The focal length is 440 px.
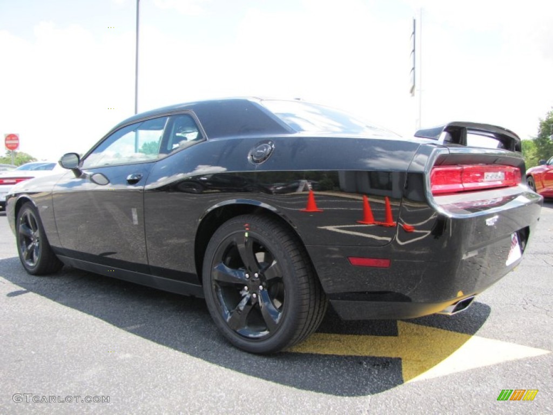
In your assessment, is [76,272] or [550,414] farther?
[76,272]

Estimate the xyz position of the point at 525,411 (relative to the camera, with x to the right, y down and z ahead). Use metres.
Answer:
(1.01, 0.83, 1.76)

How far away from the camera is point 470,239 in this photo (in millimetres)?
1880

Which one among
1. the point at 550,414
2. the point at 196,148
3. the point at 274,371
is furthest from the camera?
the point at 196,148

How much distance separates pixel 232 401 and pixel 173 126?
5.81 ft

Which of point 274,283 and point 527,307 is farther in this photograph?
point 527,307

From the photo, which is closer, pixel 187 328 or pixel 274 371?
pixel 274 371

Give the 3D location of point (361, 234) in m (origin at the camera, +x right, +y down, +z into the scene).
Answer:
(0.38, 0.12, 1.93)

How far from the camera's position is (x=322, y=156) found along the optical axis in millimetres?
2064

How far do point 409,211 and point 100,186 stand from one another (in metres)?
2.29

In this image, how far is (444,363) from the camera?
87.2 inches

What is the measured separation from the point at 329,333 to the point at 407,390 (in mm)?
746

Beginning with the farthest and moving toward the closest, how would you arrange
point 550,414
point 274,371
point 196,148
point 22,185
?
point 22,185
point 196,148
point 274,371
point 550,414

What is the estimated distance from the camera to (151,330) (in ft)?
9.00

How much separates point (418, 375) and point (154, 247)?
1.71 metres

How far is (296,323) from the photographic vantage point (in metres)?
2.13

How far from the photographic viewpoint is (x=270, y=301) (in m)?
2.28

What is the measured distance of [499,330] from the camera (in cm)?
260

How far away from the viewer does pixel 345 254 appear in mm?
1983

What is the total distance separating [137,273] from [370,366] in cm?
168

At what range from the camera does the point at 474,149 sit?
218 centimetres

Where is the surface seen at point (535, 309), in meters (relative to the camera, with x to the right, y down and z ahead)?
(1.76, 0.69, 2.95)

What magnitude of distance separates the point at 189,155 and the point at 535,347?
2.22m
